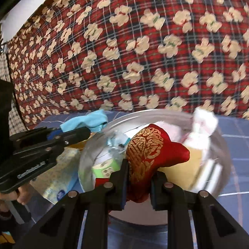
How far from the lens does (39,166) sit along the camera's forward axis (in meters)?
0.09

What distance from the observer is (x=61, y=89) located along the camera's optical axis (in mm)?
499

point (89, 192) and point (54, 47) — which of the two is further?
point (54, 47)

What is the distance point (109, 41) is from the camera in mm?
313

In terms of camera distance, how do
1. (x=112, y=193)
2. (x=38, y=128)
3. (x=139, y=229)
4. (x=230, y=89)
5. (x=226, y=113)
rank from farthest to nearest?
(x=226, y=113) → (x=230, y=89) → (x=38, y=128) → (x=139, y=229) → (x=112, y=193)

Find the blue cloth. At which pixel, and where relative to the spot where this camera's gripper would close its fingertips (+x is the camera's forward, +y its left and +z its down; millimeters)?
[89, 121], offset (29, 61, -48)

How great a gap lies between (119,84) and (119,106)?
0.10 m

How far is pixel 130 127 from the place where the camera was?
322mm

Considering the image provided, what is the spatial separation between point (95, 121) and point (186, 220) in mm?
145

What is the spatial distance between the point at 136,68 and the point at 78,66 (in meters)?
0.23

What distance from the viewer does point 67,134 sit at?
0.456 ft

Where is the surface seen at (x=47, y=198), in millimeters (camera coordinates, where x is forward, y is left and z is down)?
(147, 146, 129)

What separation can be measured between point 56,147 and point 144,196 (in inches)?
4.12

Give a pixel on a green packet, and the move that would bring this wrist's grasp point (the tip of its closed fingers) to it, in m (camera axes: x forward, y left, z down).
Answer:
[104, 166], offset (0.081, 0.052, 0.034)

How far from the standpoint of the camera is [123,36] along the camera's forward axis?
0.964ft

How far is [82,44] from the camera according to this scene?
33.9 cm

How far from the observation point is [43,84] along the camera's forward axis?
20.53 inches

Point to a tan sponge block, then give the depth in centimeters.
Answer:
[183, 170], 12.9 centimeters

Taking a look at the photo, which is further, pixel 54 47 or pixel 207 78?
pixel 54 47

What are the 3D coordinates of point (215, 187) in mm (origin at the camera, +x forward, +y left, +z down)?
(101, -115, 80)
